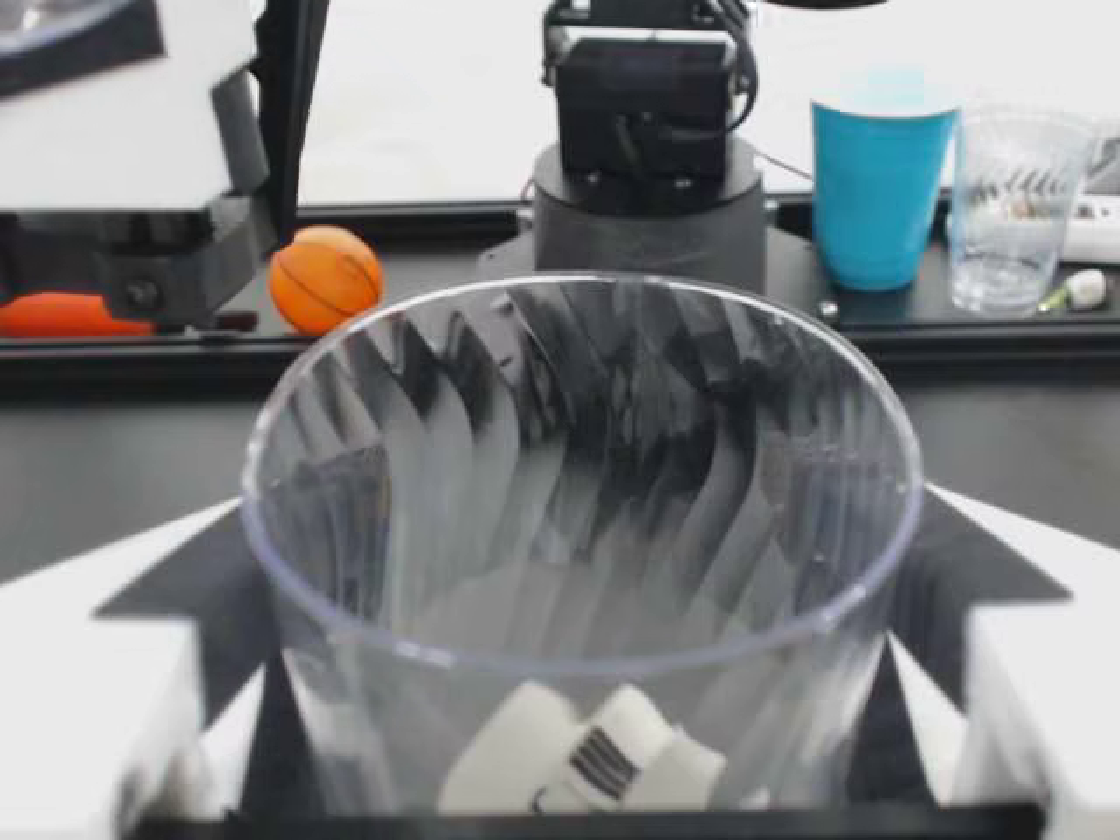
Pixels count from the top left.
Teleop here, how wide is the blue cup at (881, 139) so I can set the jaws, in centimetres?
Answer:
About 6.8 cm across.
